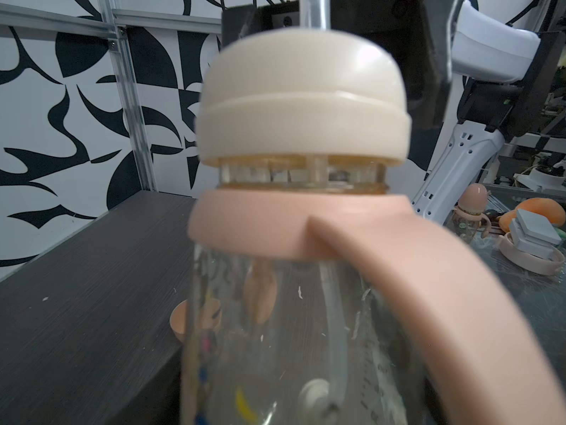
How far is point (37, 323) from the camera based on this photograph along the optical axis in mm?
419

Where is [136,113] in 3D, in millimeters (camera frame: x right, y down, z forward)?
(-453, -288, 758)

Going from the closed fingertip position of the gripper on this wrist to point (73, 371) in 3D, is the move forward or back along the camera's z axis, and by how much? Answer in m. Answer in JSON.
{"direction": "forward", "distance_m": 0.264}

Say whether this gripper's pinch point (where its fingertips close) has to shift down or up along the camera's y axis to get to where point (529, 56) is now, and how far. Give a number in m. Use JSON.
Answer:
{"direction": "up", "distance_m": 0.237}

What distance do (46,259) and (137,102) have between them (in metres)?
0.463

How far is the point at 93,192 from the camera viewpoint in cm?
67.9

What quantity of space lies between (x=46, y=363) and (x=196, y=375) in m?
0.458

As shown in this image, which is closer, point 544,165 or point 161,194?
point 161,194

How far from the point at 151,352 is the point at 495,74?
60.4 centimetres

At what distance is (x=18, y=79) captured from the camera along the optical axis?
1.609 ft

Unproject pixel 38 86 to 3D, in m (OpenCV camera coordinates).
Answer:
(-0.510, -0.248, 0.524)

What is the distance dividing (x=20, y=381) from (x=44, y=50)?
22.68 inches

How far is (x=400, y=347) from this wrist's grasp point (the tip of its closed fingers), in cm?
4.2

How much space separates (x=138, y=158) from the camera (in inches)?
32.06

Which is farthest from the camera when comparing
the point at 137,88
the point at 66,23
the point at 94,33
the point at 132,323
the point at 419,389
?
the point at 137,88

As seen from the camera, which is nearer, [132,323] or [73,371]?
[73,371]

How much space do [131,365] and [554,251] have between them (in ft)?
3.071

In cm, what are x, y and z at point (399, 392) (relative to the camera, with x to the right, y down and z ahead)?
(3.3, 4.7, 6.6)

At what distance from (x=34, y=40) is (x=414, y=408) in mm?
790

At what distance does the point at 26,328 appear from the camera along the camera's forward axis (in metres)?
0.413

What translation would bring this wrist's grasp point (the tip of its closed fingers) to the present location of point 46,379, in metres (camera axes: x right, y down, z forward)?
(-0.326, 0.164, 0.255)

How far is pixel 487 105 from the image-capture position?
0.327 m

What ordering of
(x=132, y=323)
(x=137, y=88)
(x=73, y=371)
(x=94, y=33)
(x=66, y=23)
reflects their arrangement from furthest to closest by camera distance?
(x=137, y=88) → (x=94, y=33) → (x=66, y=23) → (x=132, y=323) → (x=73, y=371)

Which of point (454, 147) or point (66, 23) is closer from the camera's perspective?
point (454, 147)

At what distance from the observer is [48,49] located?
1.731 feet

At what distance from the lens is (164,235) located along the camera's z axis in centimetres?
62.9

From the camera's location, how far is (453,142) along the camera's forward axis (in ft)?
1.204
